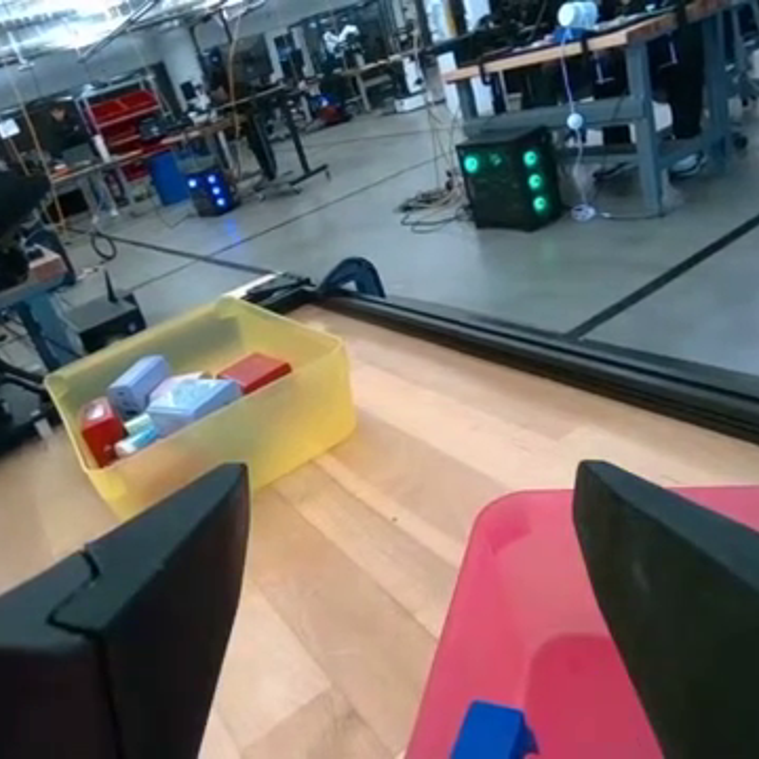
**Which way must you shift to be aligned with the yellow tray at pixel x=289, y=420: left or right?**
left

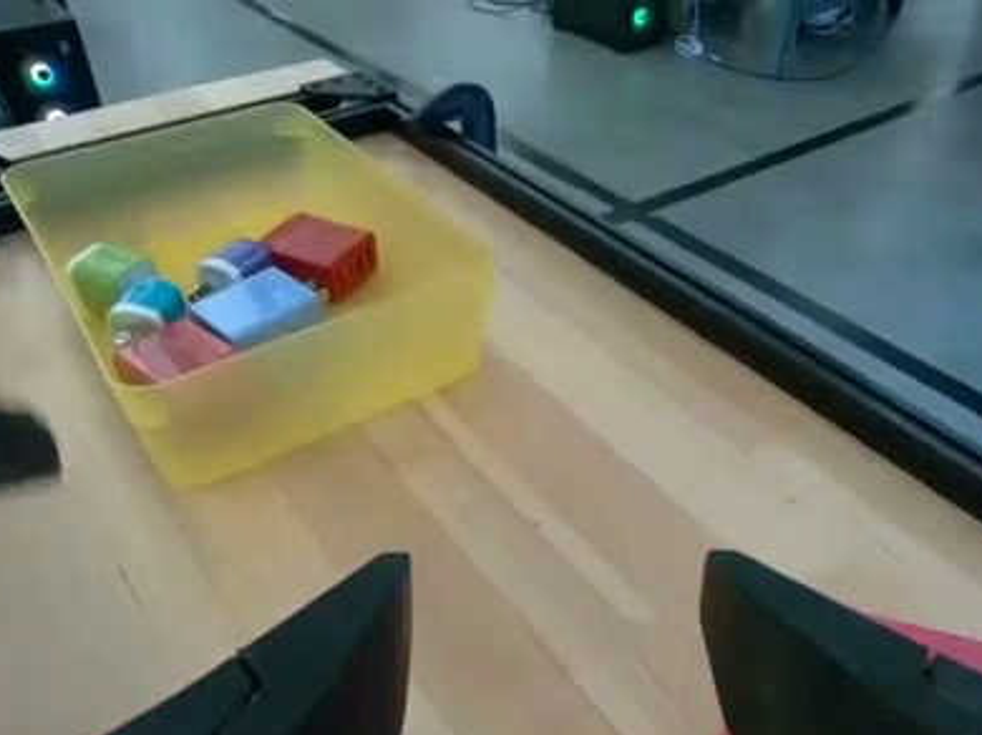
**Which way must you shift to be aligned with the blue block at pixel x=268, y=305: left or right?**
left

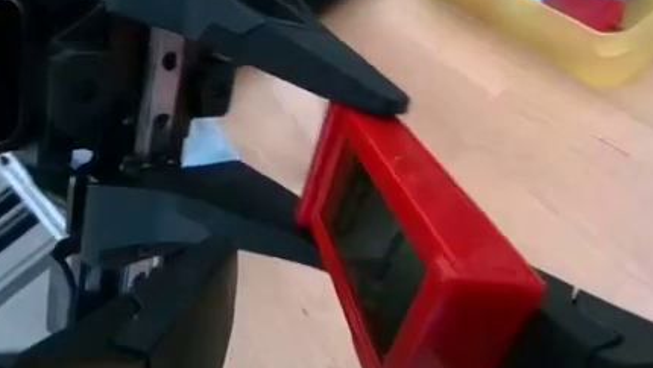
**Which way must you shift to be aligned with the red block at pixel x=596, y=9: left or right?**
right

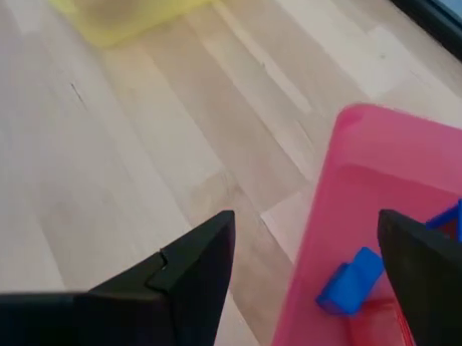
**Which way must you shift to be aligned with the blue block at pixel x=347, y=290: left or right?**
right

